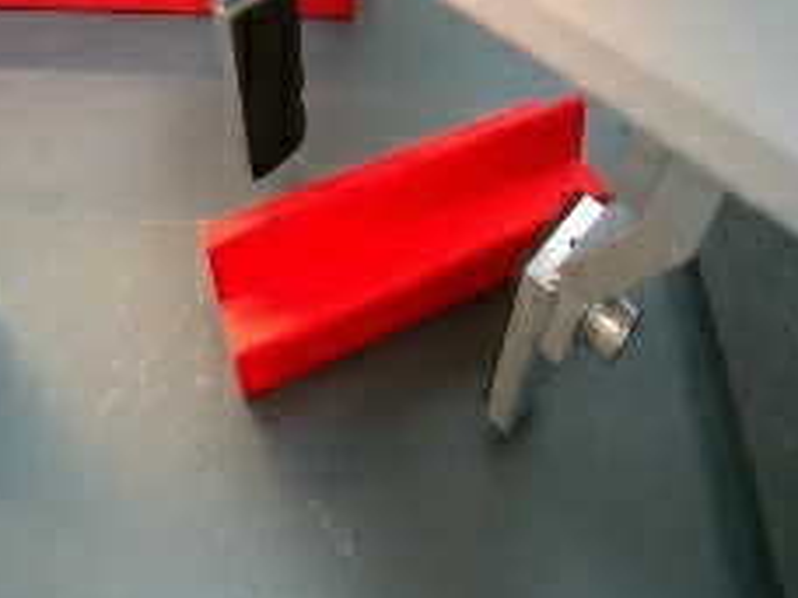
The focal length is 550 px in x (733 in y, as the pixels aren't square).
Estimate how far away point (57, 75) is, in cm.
21.3
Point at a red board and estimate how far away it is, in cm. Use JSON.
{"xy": [309, 278], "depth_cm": 13.3}
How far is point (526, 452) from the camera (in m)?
0.13
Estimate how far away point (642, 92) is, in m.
0.07
